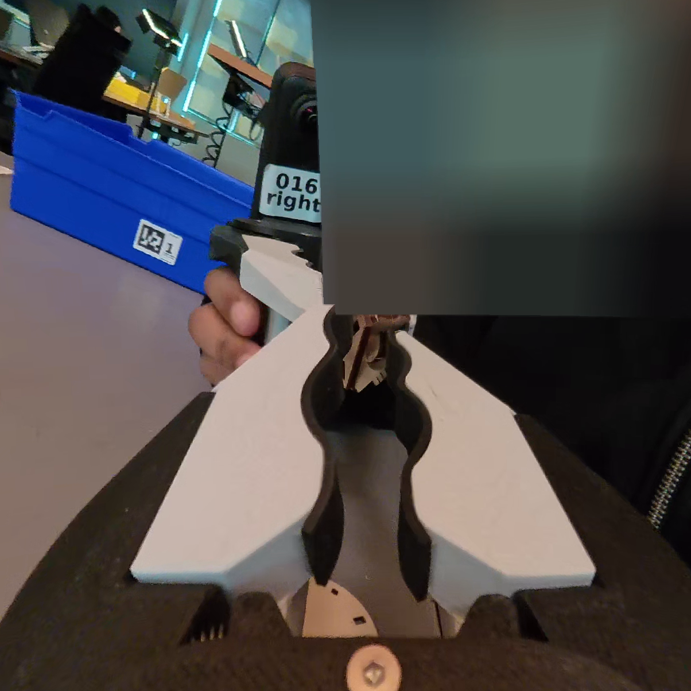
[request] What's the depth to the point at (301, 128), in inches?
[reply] 10.0 in.
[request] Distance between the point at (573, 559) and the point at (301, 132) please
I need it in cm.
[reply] 24.8 cm.
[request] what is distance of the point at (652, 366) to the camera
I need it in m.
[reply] 0.241 m.
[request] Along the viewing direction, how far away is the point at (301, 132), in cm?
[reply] 25.6 cm.
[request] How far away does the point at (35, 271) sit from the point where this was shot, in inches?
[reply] 14.6 in.
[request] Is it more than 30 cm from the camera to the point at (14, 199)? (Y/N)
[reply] Y.
